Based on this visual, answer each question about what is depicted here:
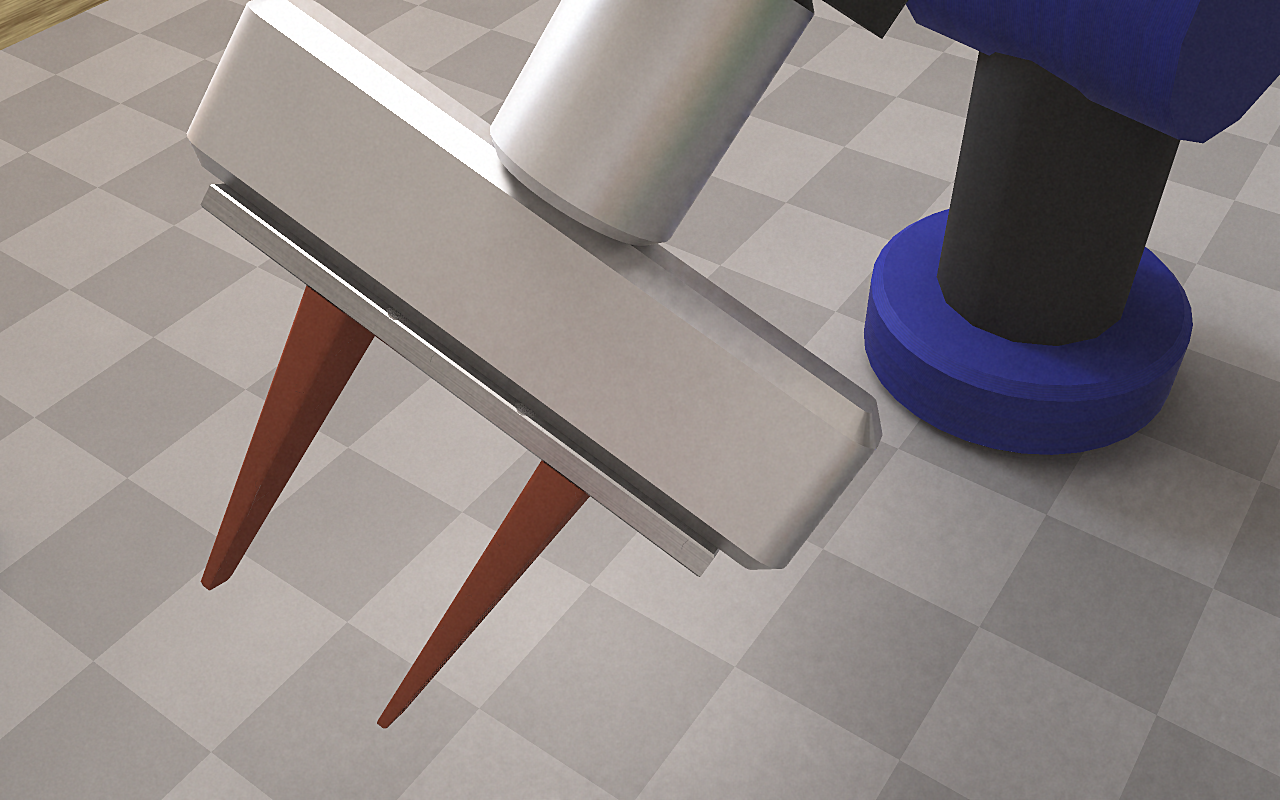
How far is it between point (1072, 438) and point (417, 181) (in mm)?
283

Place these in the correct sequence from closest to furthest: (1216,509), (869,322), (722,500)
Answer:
(722,500), (1216,509), (869,322)

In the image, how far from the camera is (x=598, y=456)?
0.246 m

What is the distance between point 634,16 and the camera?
0.212 m

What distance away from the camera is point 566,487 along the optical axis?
0.806 feet

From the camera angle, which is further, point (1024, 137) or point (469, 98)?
point (469, 98)

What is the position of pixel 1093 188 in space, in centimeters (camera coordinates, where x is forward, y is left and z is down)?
(38.5, -14.6, -6.8)

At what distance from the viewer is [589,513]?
426 millimetres

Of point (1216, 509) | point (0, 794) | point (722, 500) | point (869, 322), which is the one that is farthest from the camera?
point (869, 322)

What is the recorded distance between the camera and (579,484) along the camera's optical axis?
245mm

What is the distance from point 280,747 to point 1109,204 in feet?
1.029

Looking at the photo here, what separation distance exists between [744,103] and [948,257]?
0.239 m

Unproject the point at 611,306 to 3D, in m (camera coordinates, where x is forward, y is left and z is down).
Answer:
(0.234, 0.006, -0.018)

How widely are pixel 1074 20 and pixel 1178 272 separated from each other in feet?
0.708

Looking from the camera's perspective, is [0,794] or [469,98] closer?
[0,794]

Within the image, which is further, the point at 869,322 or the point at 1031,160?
the point at 869,322

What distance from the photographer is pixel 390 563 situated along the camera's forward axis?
0.412 meters

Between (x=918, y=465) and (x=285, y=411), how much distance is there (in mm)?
252

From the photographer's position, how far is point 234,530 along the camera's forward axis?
27.8 centimetres

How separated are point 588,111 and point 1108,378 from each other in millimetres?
270

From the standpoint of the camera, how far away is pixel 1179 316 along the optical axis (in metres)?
0.442

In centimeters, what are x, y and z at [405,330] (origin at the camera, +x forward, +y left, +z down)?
(24.9, 4.9, -1.4)

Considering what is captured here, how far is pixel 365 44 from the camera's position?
252mm
